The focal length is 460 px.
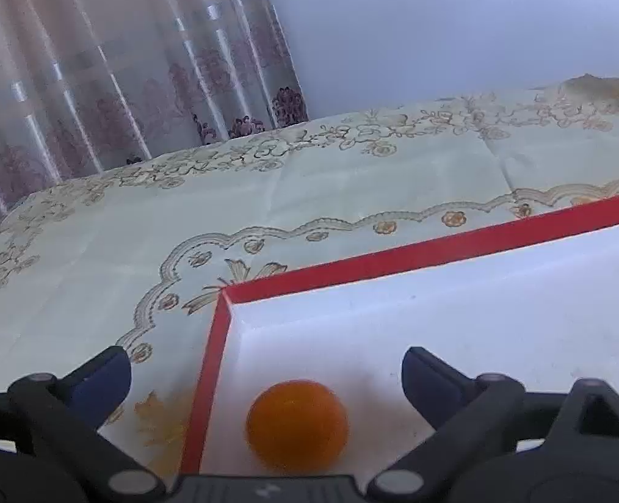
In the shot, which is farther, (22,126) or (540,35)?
(540,35)

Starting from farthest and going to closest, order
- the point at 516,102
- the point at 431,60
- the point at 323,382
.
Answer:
the point at 431,60, the point at 516,102, the point at 323,382

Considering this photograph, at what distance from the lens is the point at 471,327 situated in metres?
0.234

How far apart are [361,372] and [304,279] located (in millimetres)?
64

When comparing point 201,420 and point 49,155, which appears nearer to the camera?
point 201,420

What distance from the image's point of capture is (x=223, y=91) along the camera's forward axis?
1.107m

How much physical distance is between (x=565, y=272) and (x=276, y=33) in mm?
1115

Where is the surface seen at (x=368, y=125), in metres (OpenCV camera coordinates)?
(0.068, -0.141, 0.497)

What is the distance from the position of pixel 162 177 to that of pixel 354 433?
1.377ft

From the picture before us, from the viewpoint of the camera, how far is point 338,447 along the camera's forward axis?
0.590 feet

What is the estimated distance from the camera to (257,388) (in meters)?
0.238

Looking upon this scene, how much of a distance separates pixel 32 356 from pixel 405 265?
0.286 metres

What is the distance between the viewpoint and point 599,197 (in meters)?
0.296

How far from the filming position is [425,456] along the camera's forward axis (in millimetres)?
69

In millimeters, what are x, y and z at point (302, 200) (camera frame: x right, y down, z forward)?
(-6, -45, 398)

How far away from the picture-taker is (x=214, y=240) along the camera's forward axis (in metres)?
0.381

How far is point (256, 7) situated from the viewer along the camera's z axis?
1.104m

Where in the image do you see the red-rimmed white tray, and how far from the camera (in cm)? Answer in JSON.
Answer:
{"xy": [433, 248], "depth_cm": 25.3}

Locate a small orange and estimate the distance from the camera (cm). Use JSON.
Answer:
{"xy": [297, 433], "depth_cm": 17.6}
